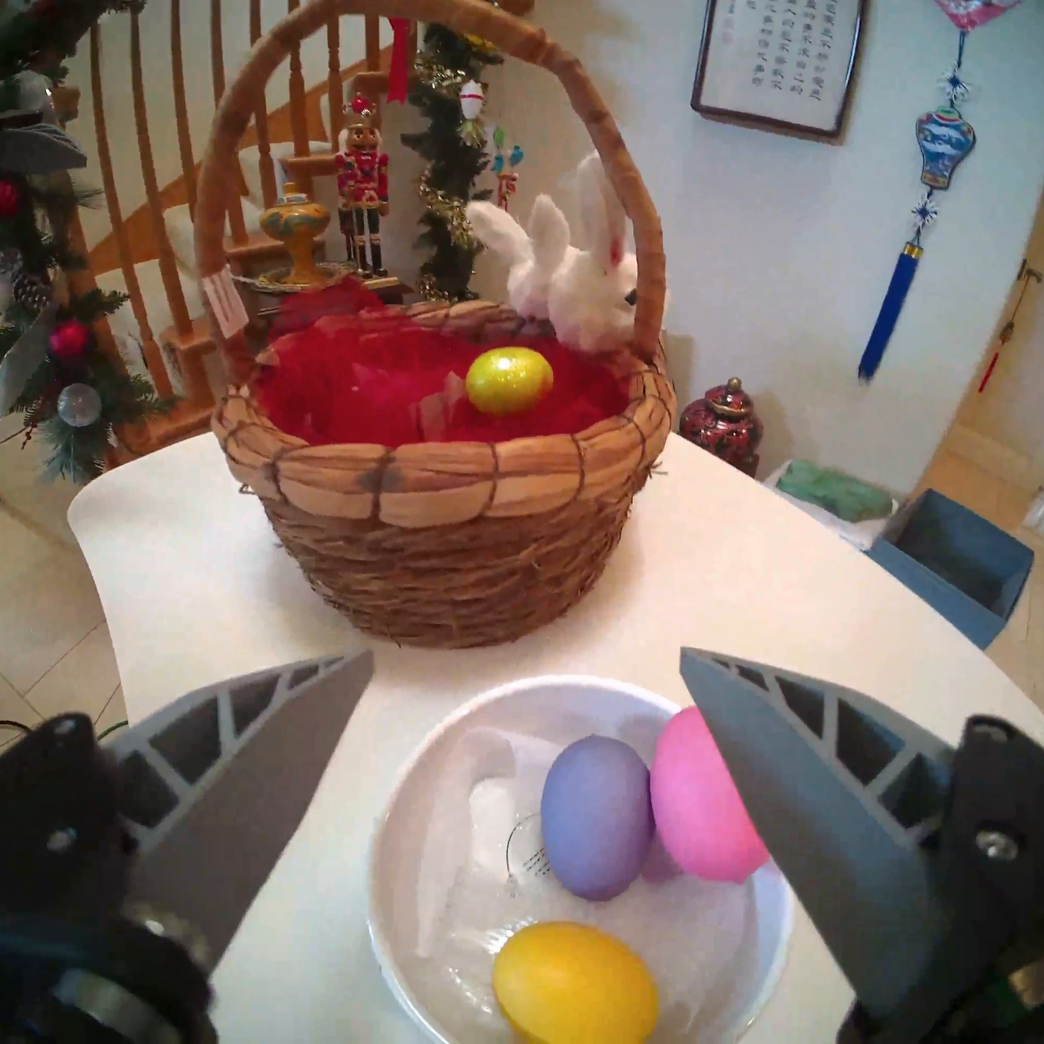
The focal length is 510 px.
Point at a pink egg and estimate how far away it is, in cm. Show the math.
Location: (688, 795)
Edge pixels: (661, 733), (731, 882)
Size in pixels = √((731 - 661)² + (882 - 733)²) = 165 px
Real size ≈ 4.9 cm
Distance = focal length × real size / size in pixels = 510 × 4.9 / 165 = 15.1 cm
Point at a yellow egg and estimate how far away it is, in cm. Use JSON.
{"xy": [573, 980], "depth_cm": 12.4}
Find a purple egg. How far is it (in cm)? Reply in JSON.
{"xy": [596, 815], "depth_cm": 16.2}
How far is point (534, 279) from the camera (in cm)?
30.8
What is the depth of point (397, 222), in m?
1.12
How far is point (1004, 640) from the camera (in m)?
1.30
